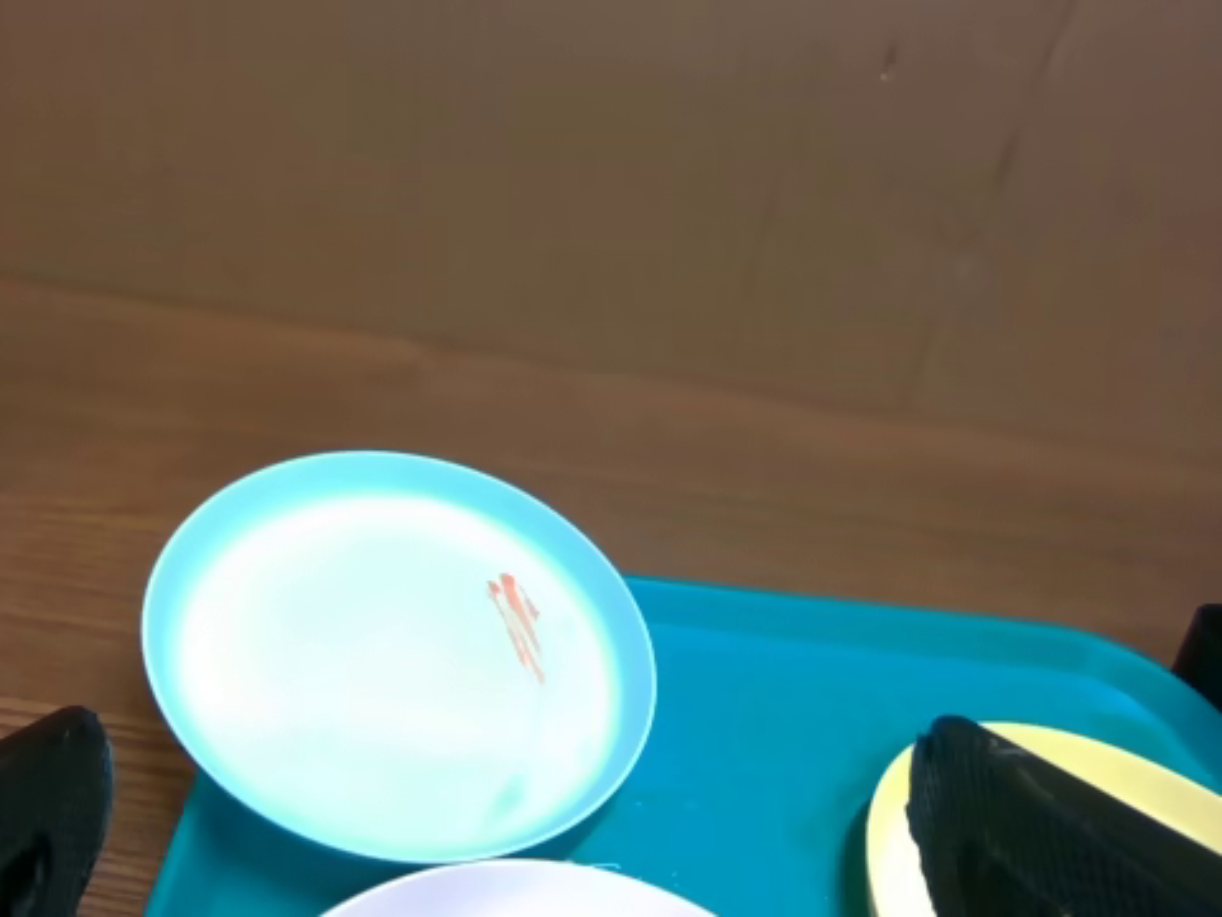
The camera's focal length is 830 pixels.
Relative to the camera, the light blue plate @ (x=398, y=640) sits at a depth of 323 mm.
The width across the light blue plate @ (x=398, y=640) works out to 179 mm.
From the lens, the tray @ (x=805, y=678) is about 357 mm away.
